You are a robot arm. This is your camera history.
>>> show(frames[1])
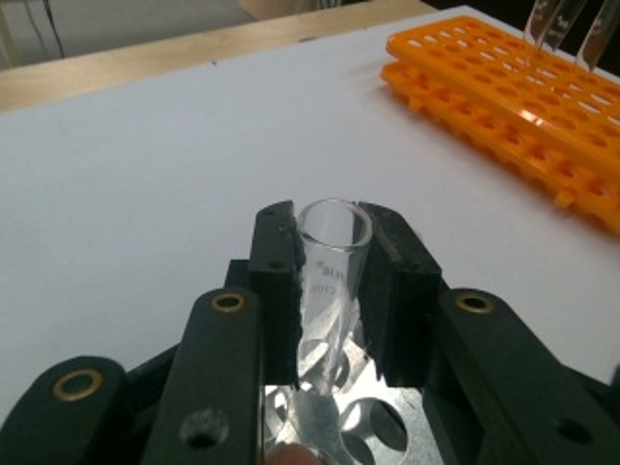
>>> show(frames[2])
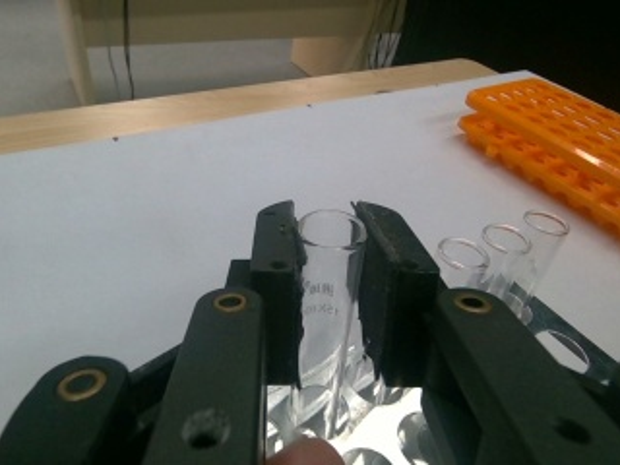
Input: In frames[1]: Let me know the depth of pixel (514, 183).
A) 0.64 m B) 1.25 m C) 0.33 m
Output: C
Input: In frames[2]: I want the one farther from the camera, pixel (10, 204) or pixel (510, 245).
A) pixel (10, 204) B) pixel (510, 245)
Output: A
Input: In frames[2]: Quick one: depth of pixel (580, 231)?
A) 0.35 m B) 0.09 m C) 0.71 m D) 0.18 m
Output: A
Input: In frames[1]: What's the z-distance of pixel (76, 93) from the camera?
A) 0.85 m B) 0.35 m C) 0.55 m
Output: B
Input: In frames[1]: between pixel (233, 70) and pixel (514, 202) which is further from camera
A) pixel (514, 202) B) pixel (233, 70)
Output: B
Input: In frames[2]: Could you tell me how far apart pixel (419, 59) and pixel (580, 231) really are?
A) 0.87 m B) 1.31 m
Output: B
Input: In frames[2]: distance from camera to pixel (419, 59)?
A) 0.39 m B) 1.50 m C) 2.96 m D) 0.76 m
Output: B
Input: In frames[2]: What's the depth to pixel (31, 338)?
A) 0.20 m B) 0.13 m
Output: A
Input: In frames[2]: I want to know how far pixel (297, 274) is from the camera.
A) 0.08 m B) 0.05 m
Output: A
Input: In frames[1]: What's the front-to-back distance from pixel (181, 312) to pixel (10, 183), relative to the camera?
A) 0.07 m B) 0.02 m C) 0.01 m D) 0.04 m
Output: D
